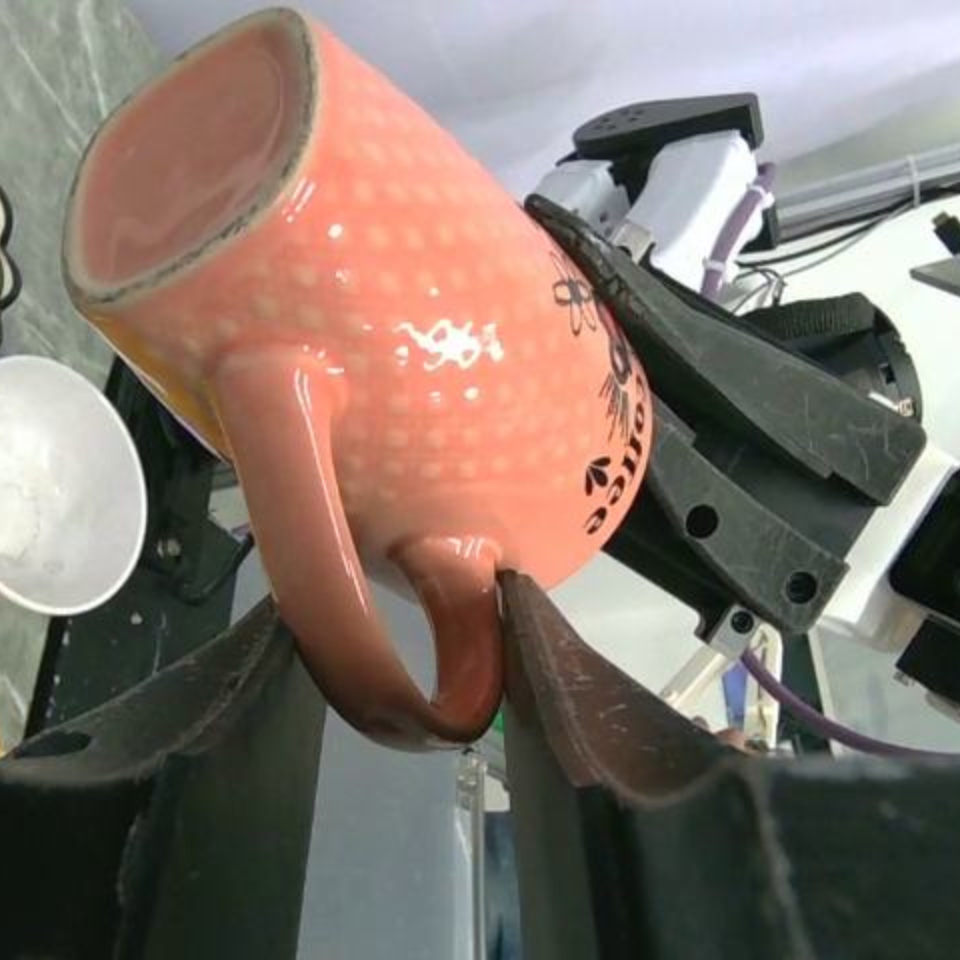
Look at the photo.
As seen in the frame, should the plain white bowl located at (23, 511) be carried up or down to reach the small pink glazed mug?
Up.

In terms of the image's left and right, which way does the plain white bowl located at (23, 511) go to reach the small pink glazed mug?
Right.

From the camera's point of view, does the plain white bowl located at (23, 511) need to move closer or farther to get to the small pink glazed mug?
Closer.

